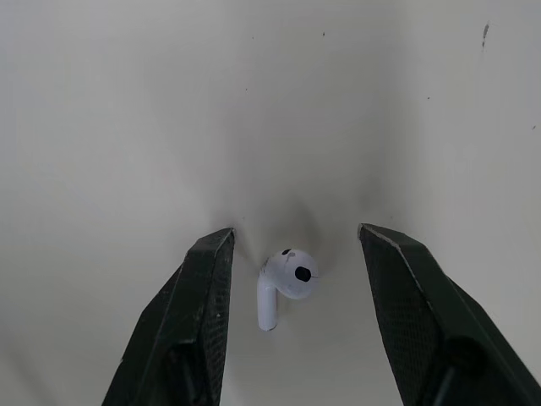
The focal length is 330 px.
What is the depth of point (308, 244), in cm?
10.7
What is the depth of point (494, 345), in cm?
6.0
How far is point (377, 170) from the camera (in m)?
0.101
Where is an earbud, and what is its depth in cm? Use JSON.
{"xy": [286, 283], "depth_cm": 9.5}
